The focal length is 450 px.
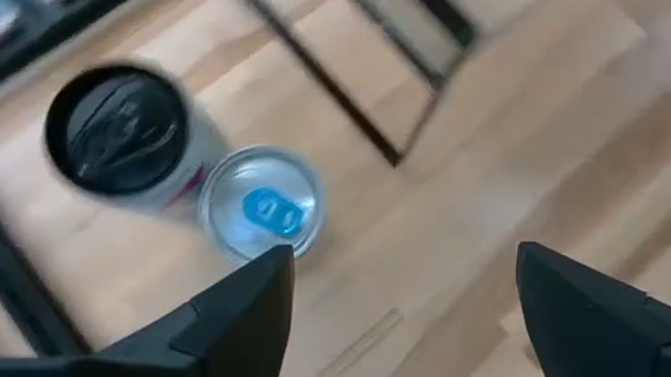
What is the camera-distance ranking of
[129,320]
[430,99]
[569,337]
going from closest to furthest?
[569,337], [129,320], [430,99]

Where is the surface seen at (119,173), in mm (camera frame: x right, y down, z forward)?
(-79, -5, 170)

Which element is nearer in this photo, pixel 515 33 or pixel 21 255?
pixel 21 255

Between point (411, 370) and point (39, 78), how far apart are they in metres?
0.34

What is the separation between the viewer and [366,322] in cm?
30.9

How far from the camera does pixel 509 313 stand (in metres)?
0.31

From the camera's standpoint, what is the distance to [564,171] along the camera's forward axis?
0.33 m

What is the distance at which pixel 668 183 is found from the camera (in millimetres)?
325

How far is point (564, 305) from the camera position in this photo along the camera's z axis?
0.08 meters

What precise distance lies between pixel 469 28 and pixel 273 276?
4.49 inches

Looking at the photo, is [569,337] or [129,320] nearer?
[569,337]

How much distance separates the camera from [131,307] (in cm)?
31.2

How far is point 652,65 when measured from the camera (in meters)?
0.34

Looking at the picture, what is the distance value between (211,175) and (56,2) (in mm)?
253

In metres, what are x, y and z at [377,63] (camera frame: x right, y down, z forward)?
(0.033, -0.096, 0.344)

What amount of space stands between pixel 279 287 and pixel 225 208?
10.7cm

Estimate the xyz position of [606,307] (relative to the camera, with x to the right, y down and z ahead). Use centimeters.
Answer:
(4.4, 1.9, 6.9)

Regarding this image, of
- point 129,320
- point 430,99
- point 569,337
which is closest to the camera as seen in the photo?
point 569,337

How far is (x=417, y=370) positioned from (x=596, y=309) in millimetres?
255

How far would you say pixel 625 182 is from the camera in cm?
32.6

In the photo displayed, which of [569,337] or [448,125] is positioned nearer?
[569,337]

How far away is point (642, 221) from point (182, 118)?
1.072 feet

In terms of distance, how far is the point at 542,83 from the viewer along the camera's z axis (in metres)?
0.34
